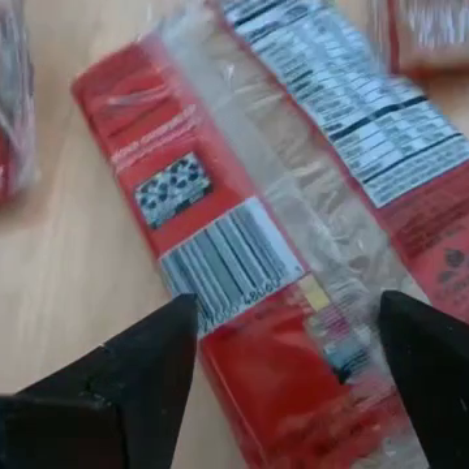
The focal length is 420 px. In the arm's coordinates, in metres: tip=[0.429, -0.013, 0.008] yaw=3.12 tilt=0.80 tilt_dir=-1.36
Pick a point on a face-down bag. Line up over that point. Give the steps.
Face-down bag: at (335, 228)
Spot straight below the gripper: (289, 310)
Offset right in the image ~ 0.014 m
Offset up in the image ~ 0.021 m
Image right, in the arm's axes = (cos(yaw), sin(yaw)) = (cos(3.12), sin(3.12)) = (-1.000, 0.022)
Image up, in the arm's axes = (-sin(yaw), cos(yaw)) = (-0.022, -1.000)
Move = offset right * image right + offset up * image up = 0.014 * (-1.000, 0.022) + 0.021 * (-0.022, -1.000) = (-0.014, -0.021) m
New position = tip + move = (0.429, -0.013) + (-0.014, -0.021) = (0.415, -0.034) m
Distance to move = sqrt((-0.014)**2 + (-0.021)**2) = 0.025 m
Lined up before the move (within 0.02 m)? 0.025 >= 0.02, so no
